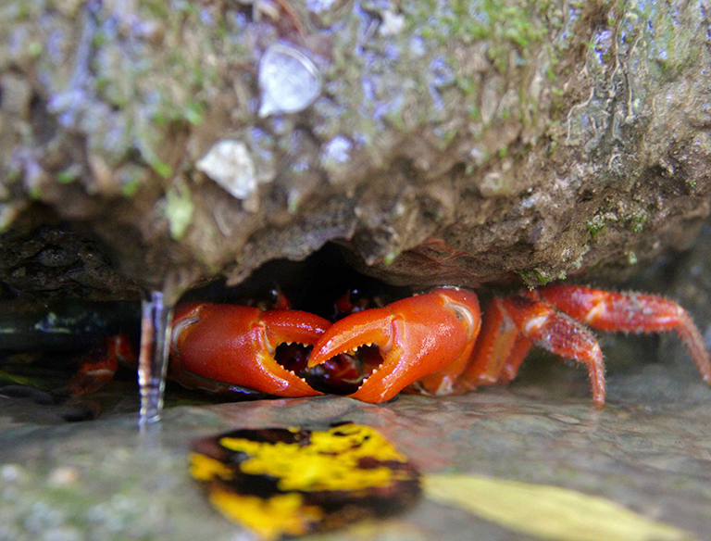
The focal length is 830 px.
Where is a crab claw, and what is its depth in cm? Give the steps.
Pixel: (408, 342)
Edge pixels: (308, 364), (479, 325)
Size in the image = sqrt((479 - 308)^2 + (364 - 325)^2) = 175 px
Physical size ≈ 2.9 cm
Depth = focal length * physical size / size in the image = 830 * 2.9 / 175 = 13.8 cm
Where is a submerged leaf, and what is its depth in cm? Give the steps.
Pixel: (547, 510)
Edge pixels: (425, 484), (693, 538)
Size in the image = sqrt((693 - 425)^2 + (538 - 484)^2) = 273 px
Physical size ≈ 3.0 cm
Depth = focal length * physical size / size in the image = 830 * 3.0 / 273 = 9.1 cm
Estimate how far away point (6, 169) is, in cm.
9.6
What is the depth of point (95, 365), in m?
0.157
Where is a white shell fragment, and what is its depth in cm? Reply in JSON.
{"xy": [287, 81], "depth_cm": 10.3}
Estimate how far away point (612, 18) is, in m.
0.128
